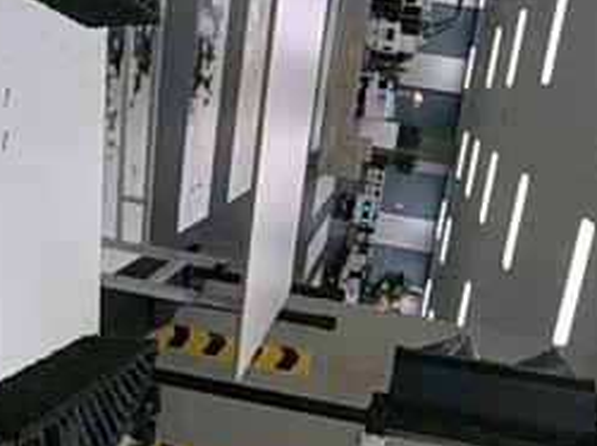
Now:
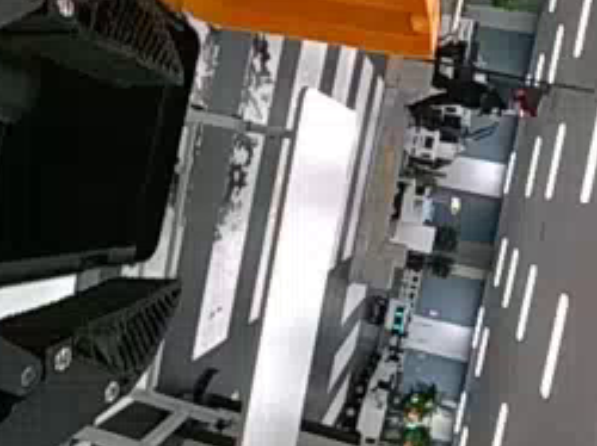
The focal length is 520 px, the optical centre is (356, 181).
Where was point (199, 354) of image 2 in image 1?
[183, 228]
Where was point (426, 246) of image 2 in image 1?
[390, 142]
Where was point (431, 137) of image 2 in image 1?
[392, 28]
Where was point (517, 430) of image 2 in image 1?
[480, 301]
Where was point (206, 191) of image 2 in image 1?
[176, 60]
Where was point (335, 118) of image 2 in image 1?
out of view
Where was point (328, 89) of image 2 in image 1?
out of view
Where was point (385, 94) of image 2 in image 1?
out of view
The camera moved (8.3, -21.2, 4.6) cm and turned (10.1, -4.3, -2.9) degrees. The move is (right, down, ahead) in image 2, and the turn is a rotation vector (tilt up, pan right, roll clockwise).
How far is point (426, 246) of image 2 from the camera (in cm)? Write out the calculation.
Same point in image 1: (390, 142)
Lens distortion: small
With the camera's turn undone = (390, 142) rotated by (-10.1, 4.3, 2.9) degrees = (429, 237)
Parallax in y = 237 - 246 = -9 px, too small to triangulate
Depth ≈ 1140.2 cm
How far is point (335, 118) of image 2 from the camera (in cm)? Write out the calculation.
Same point in image 1: out of view, so can't triangulate
Depth ≈ 144.8 cm
